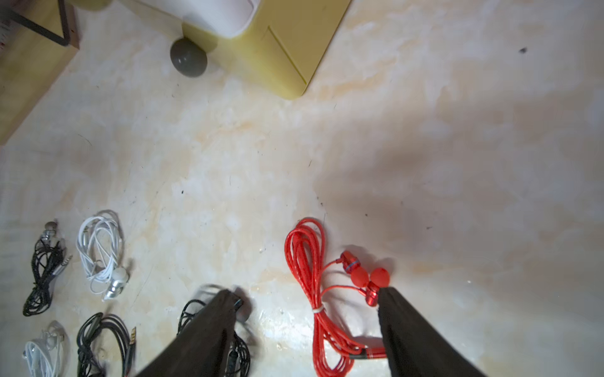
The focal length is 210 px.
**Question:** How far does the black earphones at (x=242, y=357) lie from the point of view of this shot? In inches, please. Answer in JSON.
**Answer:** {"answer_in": 6.7}

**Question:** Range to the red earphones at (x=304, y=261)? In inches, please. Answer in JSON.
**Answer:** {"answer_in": 6.4}

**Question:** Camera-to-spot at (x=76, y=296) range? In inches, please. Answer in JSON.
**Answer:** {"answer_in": 11.3}

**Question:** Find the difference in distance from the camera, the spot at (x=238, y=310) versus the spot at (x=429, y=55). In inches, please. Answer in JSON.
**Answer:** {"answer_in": 1.4}

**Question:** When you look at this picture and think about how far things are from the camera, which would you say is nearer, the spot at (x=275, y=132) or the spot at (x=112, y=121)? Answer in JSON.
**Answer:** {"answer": "spot at (x=275, y=132)"}

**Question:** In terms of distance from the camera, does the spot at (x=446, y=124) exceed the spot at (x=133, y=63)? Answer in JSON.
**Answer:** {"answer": false}

